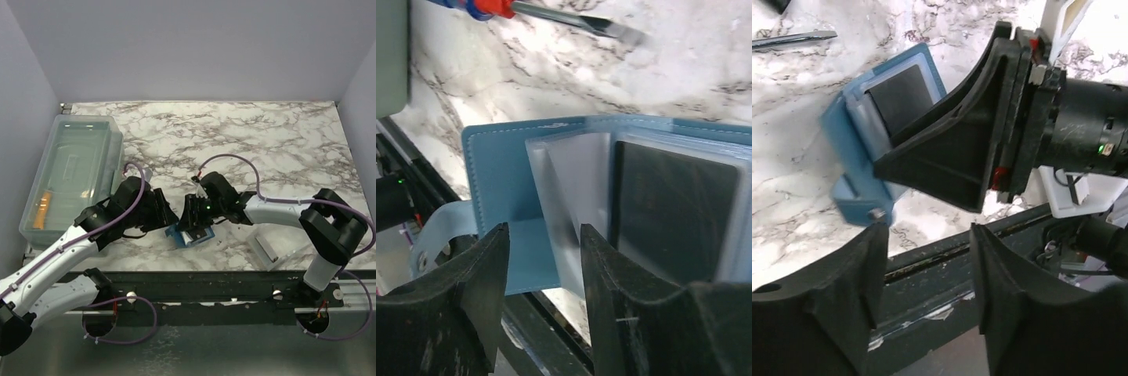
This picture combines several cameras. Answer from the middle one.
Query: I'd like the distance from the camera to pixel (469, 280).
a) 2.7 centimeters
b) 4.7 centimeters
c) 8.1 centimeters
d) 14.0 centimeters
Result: c
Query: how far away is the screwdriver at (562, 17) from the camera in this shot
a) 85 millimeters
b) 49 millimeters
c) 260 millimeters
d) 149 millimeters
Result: d
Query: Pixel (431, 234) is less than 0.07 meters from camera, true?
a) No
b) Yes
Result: a
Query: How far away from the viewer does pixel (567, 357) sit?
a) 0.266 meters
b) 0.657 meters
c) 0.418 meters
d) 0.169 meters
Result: a
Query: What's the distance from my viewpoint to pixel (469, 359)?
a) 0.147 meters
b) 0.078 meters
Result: b
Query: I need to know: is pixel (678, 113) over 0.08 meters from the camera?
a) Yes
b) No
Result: a
